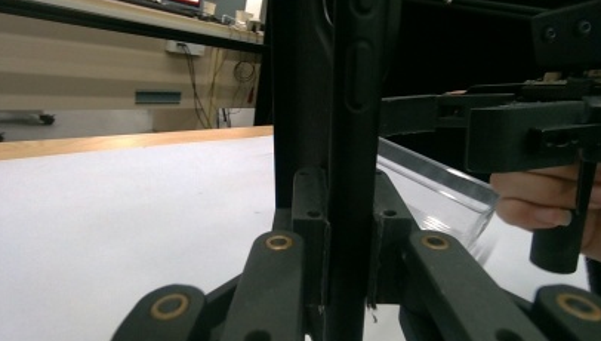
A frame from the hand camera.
Input: Say which is more distant from the camera: the phone case at <347, 144> or pixel <441, 226>.
Output: pixel <441, 226>
Input: Which one is deeper in the image, pixel <80, 67> or pixel <295, 43>?
Output: pixel <80, 67>
Input: the depth at pixel <160, 194>? Use centimetres. No need to be exact. Digits only.
Output: 33
